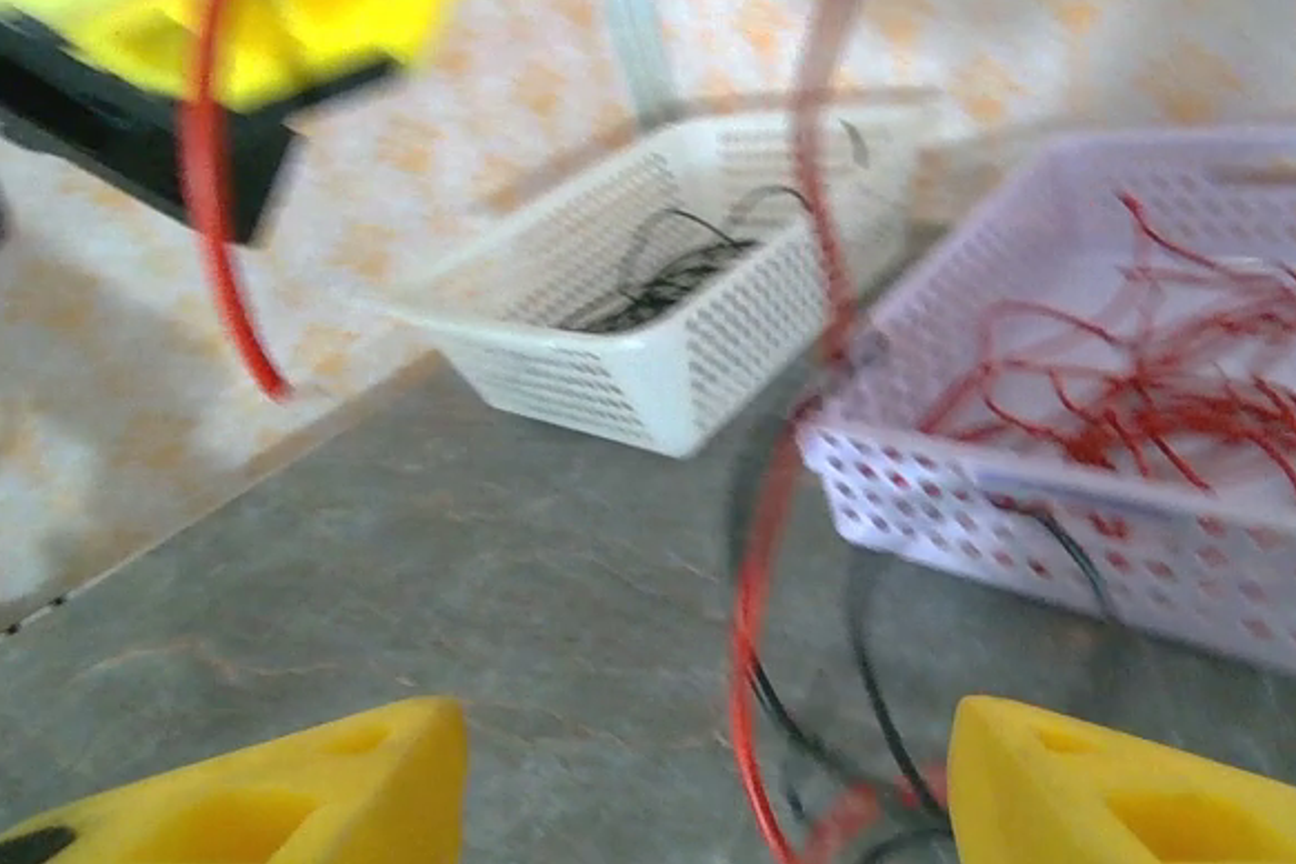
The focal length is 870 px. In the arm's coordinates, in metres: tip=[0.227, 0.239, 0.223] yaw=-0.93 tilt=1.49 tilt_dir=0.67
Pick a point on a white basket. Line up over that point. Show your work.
White basket: at (1263, 580)
Spot straight below the gripper: below the picture
Error right in the picture ≈ 0.146 m
Error up in the picture ≈ 0.152 m
Picture right, in the arm's axes = (cos(yaw), sin(yaw)) = (cos(-0.93), sin(-0.93)) = (0.598, -0.802)
Picture up, in the arm's axes = (-sin(yaw), cos(yaw)) = (0.802, 0.598)
Move = error right · picture right + error up · picture up = 0.146 · (0.598, -0.802) + 0.152 · (0.802, 0.598) = (0.209, -0.026) m
New position = tip + move = (0.227, 0.239) + (0.209, -0.026) = (0.436, 0.213) m
Distance to move = √(0.209² + (-0.026)²) = 0.211 m
Lined up already (within 0.02 m)? 0.211 ≥ 0.02, so no
